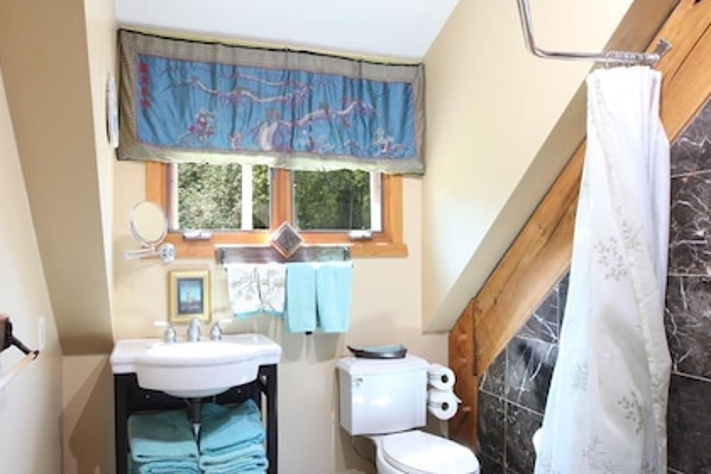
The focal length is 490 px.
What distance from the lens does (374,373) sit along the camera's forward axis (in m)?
2.38

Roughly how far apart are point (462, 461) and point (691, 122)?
4.79 ft

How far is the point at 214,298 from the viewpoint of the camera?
7.58 ft

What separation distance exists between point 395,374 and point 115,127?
170 cm

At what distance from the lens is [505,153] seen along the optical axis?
7.02 feet

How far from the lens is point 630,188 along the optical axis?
5.64ft

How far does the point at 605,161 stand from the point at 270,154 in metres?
1.38

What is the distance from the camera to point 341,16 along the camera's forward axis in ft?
7.74

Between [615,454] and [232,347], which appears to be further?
[232,347]

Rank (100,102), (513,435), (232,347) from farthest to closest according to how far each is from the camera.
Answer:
(513,435)
(232,347)
(100,102)

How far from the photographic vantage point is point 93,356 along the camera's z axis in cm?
212

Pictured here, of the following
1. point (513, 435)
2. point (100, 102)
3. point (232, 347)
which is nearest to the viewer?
point (100, 102)

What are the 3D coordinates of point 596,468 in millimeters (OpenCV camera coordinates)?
(751, 738, 1668)

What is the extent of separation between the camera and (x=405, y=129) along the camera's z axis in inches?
105

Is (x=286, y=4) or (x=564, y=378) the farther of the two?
(x=286, y=4)

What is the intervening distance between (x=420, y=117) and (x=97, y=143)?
1.72 meters

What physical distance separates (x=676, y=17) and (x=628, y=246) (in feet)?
2.48

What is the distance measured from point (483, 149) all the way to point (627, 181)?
665 millimetres

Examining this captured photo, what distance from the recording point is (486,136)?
225 centimetres

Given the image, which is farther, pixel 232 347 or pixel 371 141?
pixel 371 141

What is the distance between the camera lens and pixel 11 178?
49.6 inches

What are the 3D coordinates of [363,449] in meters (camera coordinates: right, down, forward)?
(0.02, 1.13, 2.61)

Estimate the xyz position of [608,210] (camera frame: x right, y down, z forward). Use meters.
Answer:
(0.80, -0.08, 1.72)
